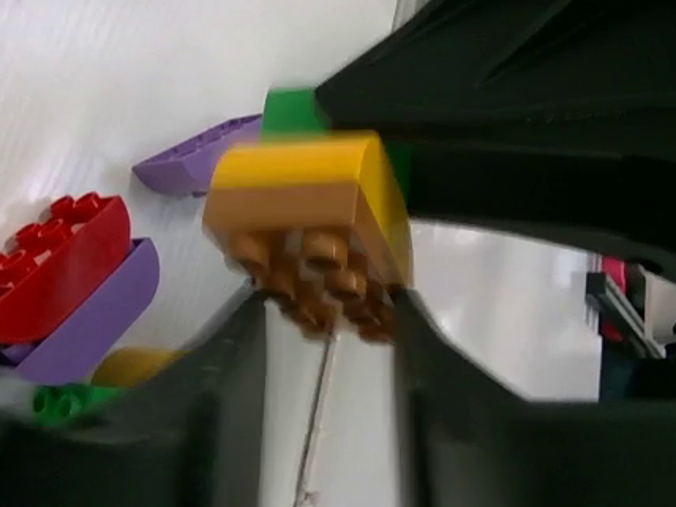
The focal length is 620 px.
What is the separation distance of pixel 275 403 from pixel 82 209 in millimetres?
155

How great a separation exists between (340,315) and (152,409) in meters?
0.075

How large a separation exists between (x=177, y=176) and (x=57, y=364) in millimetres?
86

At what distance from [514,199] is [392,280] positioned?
43mm

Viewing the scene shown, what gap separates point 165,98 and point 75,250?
9.5 cm

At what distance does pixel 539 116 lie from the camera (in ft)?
0.394

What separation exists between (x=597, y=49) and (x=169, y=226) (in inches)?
7.84

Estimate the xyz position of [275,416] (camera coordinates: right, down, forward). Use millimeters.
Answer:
(-32, 84, 327)

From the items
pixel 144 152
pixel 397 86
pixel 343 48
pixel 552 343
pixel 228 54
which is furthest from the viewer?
pixel 552 343

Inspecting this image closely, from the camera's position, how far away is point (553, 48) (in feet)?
0.418

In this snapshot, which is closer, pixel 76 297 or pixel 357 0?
pixel 76 297

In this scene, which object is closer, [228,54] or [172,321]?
[172,321]

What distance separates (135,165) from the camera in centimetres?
26.0

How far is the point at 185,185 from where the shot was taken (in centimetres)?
25.5

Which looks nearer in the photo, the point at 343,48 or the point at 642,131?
the point at 642,131

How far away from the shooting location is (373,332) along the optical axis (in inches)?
6.24

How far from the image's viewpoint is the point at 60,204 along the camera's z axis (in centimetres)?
22.5

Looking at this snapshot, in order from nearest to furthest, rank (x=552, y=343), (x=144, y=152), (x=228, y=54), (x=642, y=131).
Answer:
(x=642, y=131)
(x=144, y=152)
(x=228, y=54)
(x=552, y=343)

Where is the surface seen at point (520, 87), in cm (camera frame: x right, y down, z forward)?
(3.8, -3.4, 12.6)

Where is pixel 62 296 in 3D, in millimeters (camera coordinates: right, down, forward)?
(-89, 14, 203)

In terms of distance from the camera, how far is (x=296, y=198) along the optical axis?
0.388 ft

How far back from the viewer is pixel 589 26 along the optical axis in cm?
12.7

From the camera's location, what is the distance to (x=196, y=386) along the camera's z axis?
0.089m
